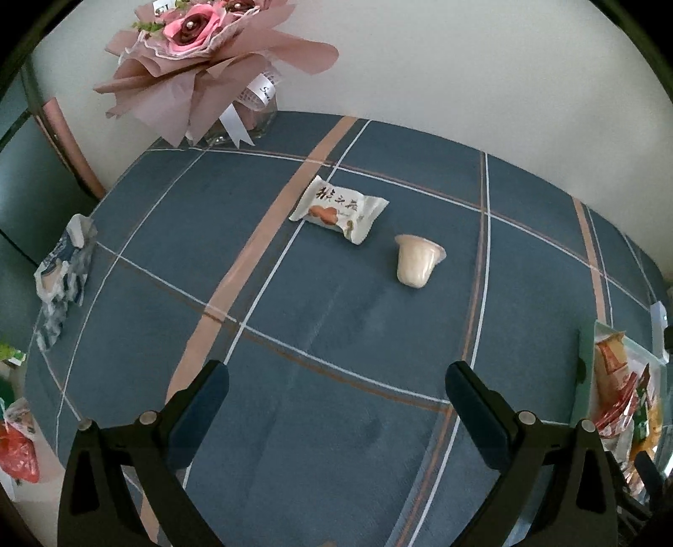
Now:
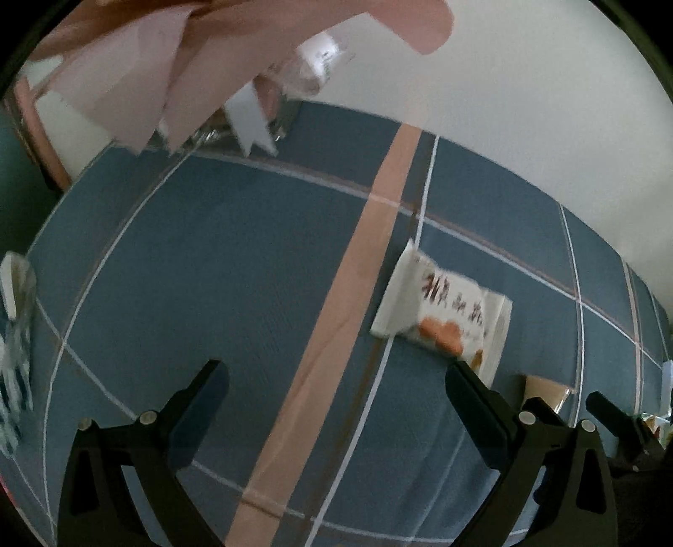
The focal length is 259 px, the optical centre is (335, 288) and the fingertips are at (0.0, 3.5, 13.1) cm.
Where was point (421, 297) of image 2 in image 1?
[314, 197]
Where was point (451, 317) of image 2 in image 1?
[332, 205]
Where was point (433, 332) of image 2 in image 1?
[318, 212]
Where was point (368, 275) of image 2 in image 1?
[294, 196]
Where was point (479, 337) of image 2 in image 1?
[351, 215]
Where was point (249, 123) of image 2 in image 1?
[236, 129]
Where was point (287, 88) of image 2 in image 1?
[250, 108]
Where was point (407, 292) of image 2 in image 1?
[309, 198]
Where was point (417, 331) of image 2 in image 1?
[311, 214]
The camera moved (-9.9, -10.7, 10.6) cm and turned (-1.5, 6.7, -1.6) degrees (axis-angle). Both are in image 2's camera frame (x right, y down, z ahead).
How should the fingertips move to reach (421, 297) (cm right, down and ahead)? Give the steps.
Match in image 1: (314, 197)
Lens distortion: small
With the camera's turn undone = (314, 197) rotated by (1.5, -6.7, 1.6) degrees = (285, 187)
Shift in x = 285 - 421 = -136 px
Pixels from centre = 285 - 335 = -50 px
Depth = (focal length · move right - pixels from centre · move ahead) / shift = (259 · (-9.9) - (-50) · 10.6) / (-136) = (-2564.1 - (-530)) / (-136) = -2034.1 / (-136) = 15.0 cm
Right of the camera ≈ 5.2 cm
Down from the camera ≈ 0.5 cm
Offset = (right, down, depth) - fingertips = (5.2, 0.5, 15.0) - (0.0, 3.5, 13.1) = (5.2, -3.0, 1.9) cm
Between the fingers? no
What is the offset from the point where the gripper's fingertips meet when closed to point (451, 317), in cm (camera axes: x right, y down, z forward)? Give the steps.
Match in image 1: (332, 205)
Lens distortion: small
With the camera's turn undone = (332, 205) rotated by (1.5, -6.7, 1.6) degrees = (304, 196)
Shift in x = 304 - 451 = -147 px
Pixels from centre = 304 - 335 = -31 px
Depth = (focal length · move right - pixels from centre · move ahead) / shift = (259 · (-9.9) - (-31) · 10.6) / (-147) = (-2564.1 - (-328.6)) / (-147) = -2235.5 / (-147) = 15.2 cm
Right of the camera ≈ 7.4 cm
Down from the camera ≈ 1.8 cm
Offset = (right, down, depth) - fingertips = (7.4, 1.8, 15.2) - (0.0, 3.5, 13.1) = (7.4, -1.7, 2.1) cm
Between the fingers? no
